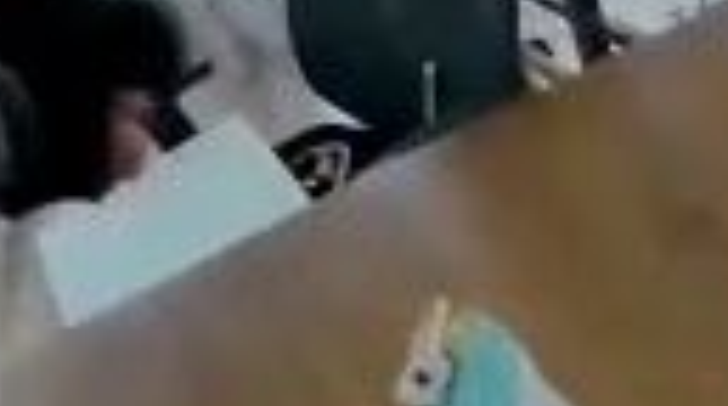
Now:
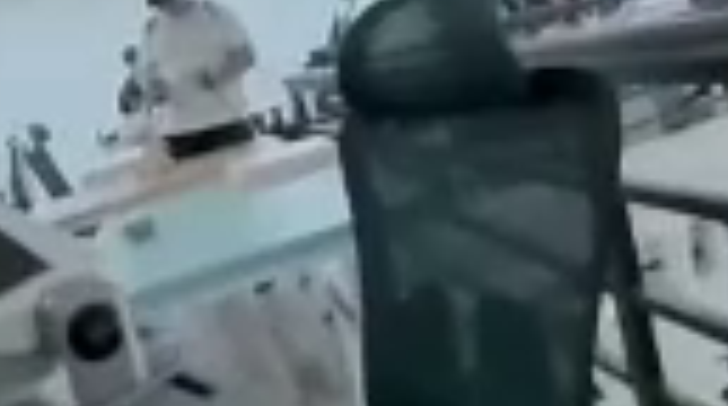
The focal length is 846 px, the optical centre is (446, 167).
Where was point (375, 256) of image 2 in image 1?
out of view
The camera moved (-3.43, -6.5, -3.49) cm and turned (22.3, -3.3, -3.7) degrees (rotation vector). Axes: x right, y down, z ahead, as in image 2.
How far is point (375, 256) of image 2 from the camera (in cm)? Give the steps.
In image 1: out of view, so can't triangulate
Estimated depth: about 121.8 cm
